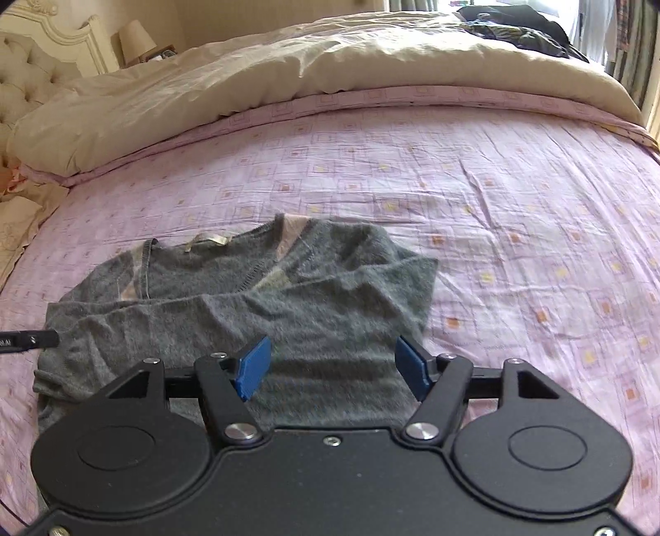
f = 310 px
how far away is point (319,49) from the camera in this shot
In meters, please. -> 0.459 meters
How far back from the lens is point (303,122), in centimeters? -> 46.7 centimeters
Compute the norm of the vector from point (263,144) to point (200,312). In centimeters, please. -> 30.7 centimeters
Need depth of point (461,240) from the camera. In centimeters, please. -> 26.4 centimeters
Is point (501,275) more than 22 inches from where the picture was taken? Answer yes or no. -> no
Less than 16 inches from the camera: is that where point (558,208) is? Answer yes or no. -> yes
